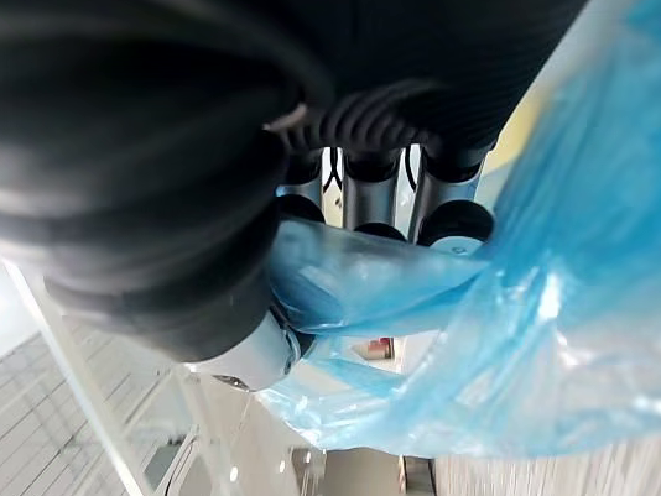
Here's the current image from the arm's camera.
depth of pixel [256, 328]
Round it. It's 9 centimetres away.
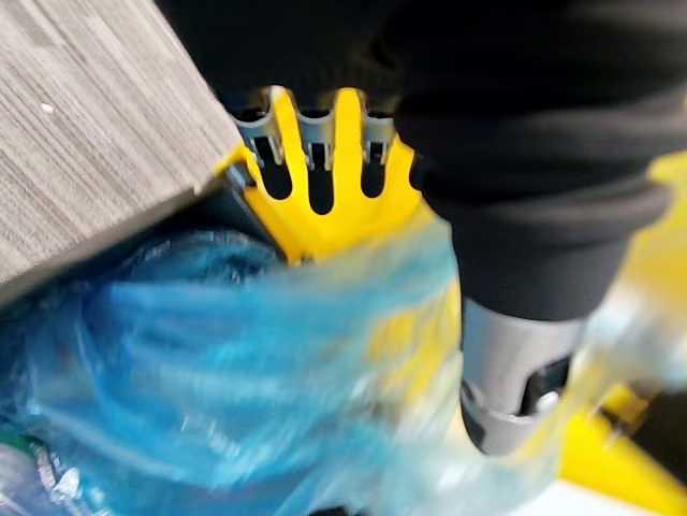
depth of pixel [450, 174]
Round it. It's 6 centimetres away.
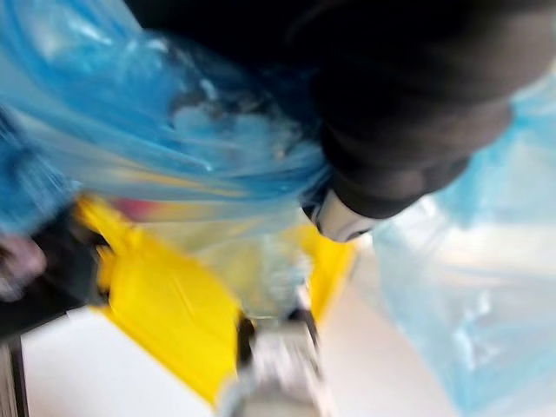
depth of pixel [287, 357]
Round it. It's 15 centimetres away.
